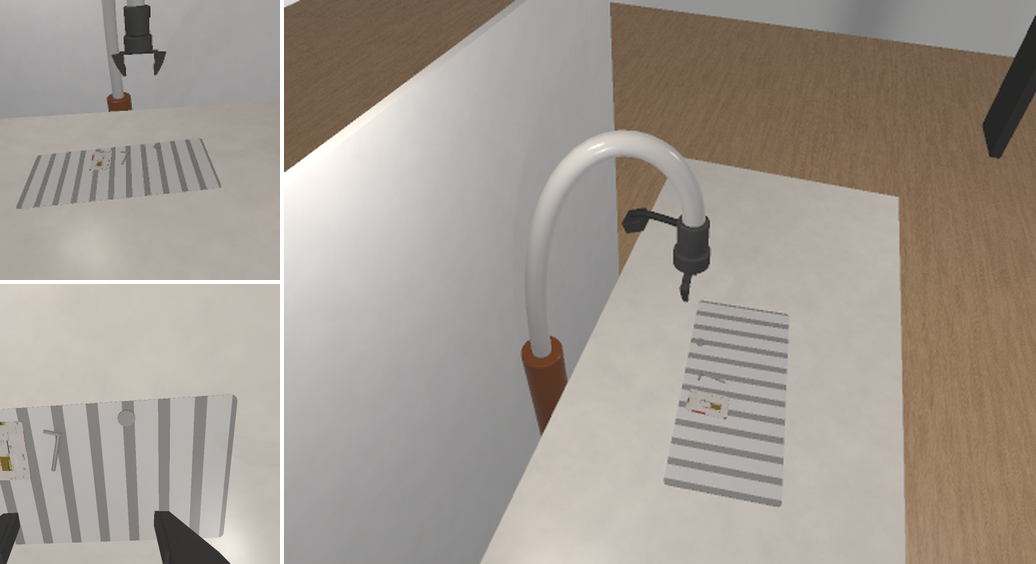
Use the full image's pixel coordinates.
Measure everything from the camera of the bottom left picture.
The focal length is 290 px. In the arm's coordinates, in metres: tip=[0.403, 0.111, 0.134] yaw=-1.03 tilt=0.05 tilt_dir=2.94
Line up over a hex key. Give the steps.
Hex key: pixel (56, 447)
Where the gripper would land: (100, 393)
Gap right in the image ≈ -0.058 m
Gap up in the image ≈ -0.069 m
Image right, in the arm's axes = (cos(yaw), sin(yaw)) = (cos(-1.03), sin(-1.03)) = (0.515, -0.857)
Image up, in the arm's axes = (-sin(yaw), cos(yaw)) = (0.857, 0.515)
Move = gap right × image right + gap up × image up = -0.058 × (0.515, -0.857) + (-0.069) × (0.857, 0.515) = (-0.089, 0.014) m
New position = tip + move = (0.403, 0.111) + (-0.089, 0.014) = (0.314, 0.125) m
Length of the move = √((-0.089)² + 0.014²) = 0.090 m
Already lined up (within 0.02 m)? 0.090 ≥ 0.02, so no
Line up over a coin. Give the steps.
Coin: pixel (126, 418)
Where the gripper would land: (100, 393)
Gap right in the image ≈ 0.030 m
Gap up in the image ≈ -0.031 m
Image right, in the arm's axes = (cos(yaw), sin(yaw)) = (cos(-1.03), sin(-1.03)) = (0.515, -0.857)
Image up, in the arm's axes = (-sin(yaw), cos(yaw)) = (0.857, 0.515)
Move = gap right × image right + gap up × image up = 0.030 × (0.515, -0.857) + (-0.031) × (0.857, 0.515) = (-0.011, -0.042) m
New position = tip + move = (0.403, 0.111) + (-0.011, -0.042) = (0.392, 0.069) m
Length of the move = √((-0.011)² + (-0.042)²) = 0.043 m
Already lined up (within 0.02 m)? 0.043 ≥ 0.02, so no
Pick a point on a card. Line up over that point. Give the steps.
Card: pixel (5, 450)
Where the gripper would land: (100, 393)
Gap right in the image ≈ -0.124 m
Gap up in the image ≈ -0.076 m
Image right, in the arm's axes = (cos(yaw), sin(yaw)) = (cos(-1.03), sin(-1.03)) = (0.515, -0.857)
Image up, in the arm's axes = (-sin(yaw), cos(yaw)) = (0.857, 0.515)
Move = gap right × image right + gap up × image up = -0.124 × (0.515, -0.857) + (-0.076) × (0.857, 0.515) = (-0.129, 0.067) m
New position = tip + move = (0.403, 0.111) + (-0.129, 0.067) = (0.274, 0.178) m
Length of the move = √((-0.129)² + 0.067²) = 0.145 m
Already lined up (within 0.02 m)? 0.145 ≥ 0.02, so no
